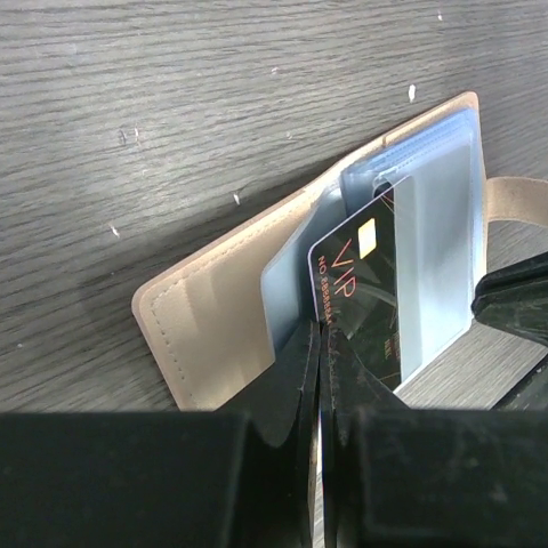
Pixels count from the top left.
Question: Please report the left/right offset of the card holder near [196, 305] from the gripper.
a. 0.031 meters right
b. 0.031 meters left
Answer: b

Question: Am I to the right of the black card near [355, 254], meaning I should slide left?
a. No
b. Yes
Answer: a

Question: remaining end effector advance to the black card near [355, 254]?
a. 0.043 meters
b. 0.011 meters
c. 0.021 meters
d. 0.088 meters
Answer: c

